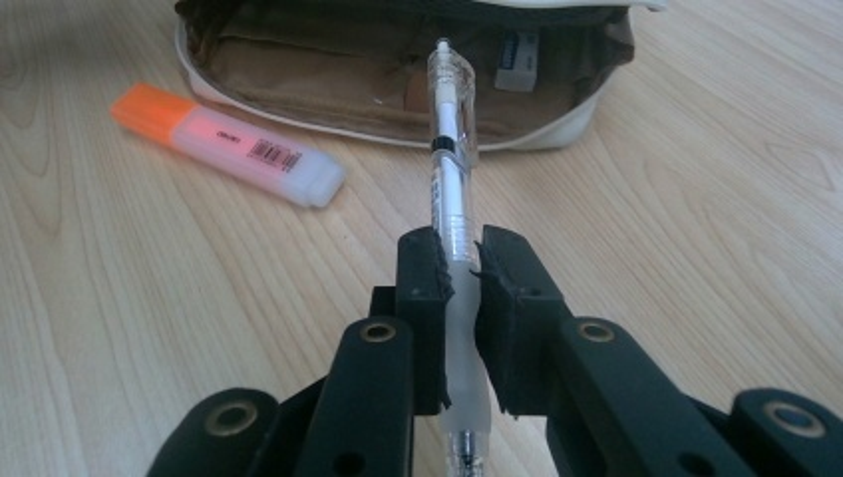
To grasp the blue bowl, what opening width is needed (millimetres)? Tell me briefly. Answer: This image doesn't seem to have a blue bowl in it.
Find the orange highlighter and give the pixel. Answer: (x=229, y=144)
